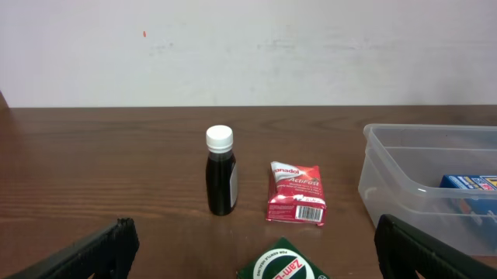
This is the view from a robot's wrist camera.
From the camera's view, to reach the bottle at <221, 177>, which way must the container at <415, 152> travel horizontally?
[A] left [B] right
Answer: A
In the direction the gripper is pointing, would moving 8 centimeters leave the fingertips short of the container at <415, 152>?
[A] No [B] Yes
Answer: B
